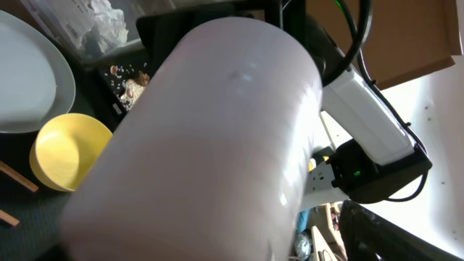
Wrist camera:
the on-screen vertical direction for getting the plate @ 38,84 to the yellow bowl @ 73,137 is down
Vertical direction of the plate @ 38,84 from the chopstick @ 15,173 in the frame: up
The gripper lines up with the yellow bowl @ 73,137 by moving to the left.
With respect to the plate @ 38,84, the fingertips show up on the right side of the frame.
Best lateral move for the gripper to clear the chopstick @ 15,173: right.
